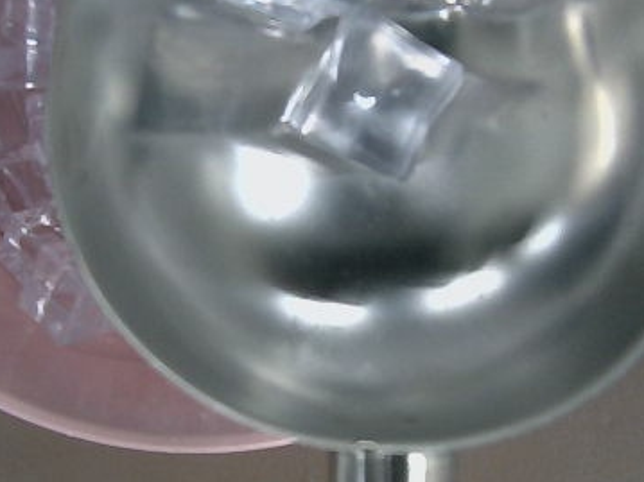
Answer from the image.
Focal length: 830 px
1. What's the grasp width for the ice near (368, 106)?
2.0 cm.
